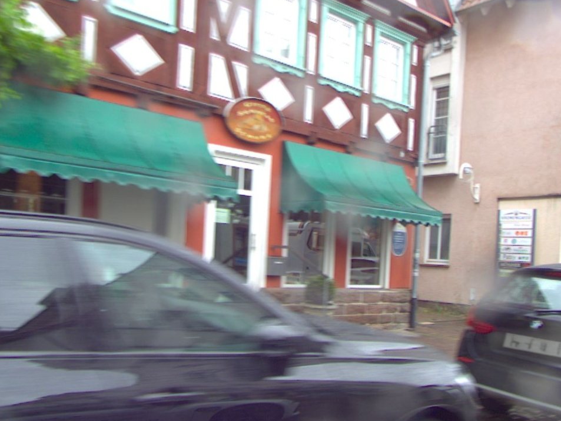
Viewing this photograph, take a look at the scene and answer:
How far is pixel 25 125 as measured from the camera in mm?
6359

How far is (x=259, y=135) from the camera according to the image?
30.9 feet

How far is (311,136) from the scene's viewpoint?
10198 mm

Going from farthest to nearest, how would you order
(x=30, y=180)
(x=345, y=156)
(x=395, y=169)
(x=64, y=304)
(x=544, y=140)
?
1. (x=544, y=140)
2. (x=395, y=169)
3. (x=345, y=156)
4. (x=30, y=180)
5. (x=64, y=304)

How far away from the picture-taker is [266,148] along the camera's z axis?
959 cm

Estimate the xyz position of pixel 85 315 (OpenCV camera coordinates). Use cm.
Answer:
(-72, 37, 206)

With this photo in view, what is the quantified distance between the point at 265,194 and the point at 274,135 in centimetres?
94

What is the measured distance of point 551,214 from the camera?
45.5 ft

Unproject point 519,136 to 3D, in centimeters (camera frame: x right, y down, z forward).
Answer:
(552, -162, 1460)

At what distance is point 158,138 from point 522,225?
9.51 m

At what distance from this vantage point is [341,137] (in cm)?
1077

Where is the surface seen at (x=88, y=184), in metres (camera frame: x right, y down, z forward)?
(-2.52, -0.34, 7.37)

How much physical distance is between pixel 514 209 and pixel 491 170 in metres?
1.29

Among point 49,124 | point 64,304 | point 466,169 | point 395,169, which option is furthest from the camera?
point 466,169

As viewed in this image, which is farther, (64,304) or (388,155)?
(388,155)

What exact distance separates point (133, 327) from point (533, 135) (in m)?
13.9

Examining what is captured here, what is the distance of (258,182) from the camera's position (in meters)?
9.59

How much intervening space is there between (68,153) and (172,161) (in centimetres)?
162

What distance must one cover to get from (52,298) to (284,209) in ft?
25.7

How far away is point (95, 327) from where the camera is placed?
2.05 metres

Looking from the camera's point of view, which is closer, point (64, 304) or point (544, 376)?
point (64, 304)

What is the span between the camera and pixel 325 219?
35.1 ft

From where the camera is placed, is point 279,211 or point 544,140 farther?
point 544,140
